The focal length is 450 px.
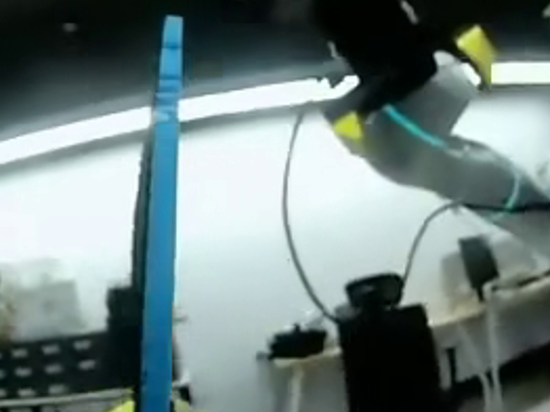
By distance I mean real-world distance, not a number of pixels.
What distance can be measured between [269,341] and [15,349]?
65.09 inches

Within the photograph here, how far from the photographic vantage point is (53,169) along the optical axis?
312.3 centimetres

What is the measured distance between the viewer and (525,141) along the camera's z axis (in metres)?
3.709

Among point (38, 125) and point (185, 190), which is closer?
point (38, 125)

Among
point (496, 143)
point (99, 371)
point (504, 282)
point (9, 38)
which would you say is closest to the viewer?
point (99, 371)

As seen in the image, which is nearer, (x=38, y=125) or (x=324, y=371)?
(x=38, y=125)

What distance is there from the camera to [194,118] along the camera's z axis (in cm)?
333.2

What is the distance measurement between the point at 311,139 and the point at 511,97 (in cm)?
218.0

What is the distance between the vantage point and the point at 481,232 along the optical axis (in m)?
3.394

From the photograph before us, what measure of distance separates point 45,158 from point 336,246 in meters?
2.342

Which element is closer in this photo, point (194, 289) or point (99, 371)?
point (99, 371)

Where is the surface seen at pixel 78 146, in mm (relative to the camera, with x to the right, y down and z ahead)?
(-1505, -488, 3191)

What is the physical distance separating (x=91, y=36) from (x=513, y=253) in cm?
378.2

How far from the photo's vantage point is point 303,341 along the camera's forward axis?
2581 mm

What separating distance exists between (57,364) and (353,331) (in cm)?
179.7

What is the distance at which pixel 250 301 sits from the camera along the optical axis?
3.018m

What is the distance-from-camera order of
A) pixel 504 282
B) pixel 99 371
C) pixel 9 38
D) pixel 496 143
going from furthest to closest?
pixel 496 143, pixel 504 282, pixel 9 38, pixel 99 371

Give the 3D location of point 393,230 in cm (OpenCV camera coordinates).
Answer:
(91.1, 16.9, 329.9)

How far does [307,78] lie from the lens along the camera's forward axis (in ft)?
9.740

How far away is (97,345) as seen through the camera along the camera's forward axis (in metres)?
2.451

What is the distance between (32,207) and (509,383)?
13.241 ft

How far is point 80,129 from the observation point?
277.5 centimetres

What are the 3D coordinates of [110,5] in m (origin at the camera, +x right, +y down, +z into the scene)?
(-1.088, -1.460, 2.779)
